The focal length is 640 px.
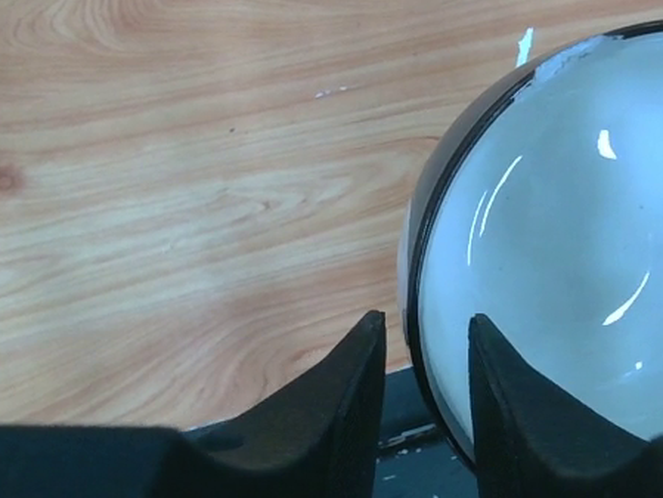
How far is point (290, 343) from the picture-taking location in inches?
10.48

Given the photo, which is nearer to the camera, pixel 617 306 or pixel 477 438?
pixel 477 438

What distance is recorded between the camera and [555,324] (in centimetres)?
16.0

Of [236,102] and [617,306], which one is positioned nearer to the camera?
[617,306]

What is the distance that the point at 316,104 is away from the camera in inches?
10.19

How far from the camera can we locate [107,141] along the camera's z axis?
26.1 centimetres

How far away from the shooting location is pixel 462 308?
0.485ft

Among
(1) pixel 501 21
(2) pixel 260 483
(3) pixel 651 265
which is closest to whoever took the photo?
(2) pixel 260 483

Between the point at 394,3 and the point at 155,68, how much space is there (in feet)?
0.32

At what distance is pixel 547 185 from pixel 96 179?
0.590ft

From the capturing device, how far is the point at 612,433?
7.7 centimetres

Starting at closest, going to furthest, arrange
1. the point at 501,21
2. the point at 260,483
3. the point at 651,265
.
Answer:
the point at 260,483, the point at 651,265, the point at 501,21

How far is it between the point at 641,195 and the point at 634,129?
19mm

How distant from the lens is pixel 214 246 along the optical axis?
0.26 m

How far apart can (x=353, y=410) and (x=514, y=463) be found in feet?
0.10

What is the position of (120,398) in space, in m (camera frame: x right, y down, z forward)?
(-0.083, 0.060, 0.269)

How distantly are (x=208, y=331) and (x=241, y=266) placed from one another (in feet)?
0.10

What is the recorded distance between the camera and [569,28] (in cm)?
25.4

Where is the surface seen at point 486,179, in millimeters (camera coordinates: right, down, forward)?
(38, -17, 152)

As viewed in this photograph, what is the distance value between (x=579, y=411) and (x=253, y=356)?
7.61 inches

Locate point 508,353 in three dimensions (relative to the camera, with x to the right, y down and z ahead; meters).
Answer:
(0.032, 0.019, 0.114)

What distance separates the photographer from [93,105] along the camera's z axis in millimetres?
260

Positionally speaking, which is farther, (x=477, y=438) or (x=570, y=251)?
(x=570, y=251)
